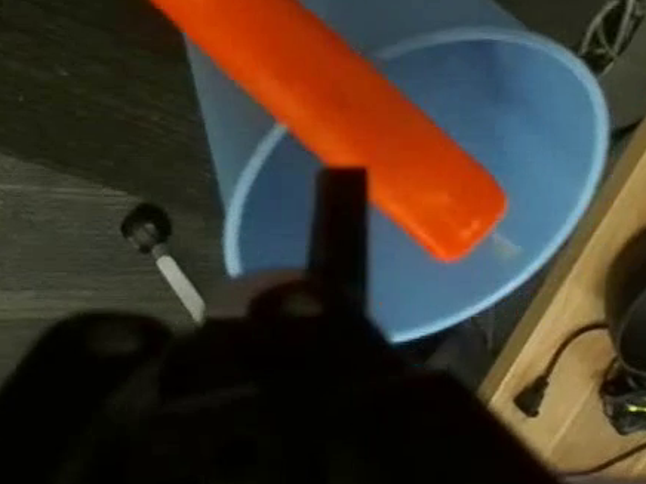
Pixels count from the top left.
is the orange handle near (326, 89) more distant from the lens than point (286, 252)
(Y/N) N.
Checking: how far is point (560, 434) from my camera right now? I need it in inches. Around 45.1 inches.
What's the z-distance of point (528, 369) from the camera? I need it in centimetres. Around 104.5 centimetres.
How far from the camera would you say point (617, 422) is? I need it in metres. Around 1.108 metres.
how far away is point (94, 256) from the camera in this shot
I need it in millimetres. Around 1794 millimetres.
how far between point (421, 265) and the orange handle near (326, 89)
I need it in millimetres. Around 91 millimetres.
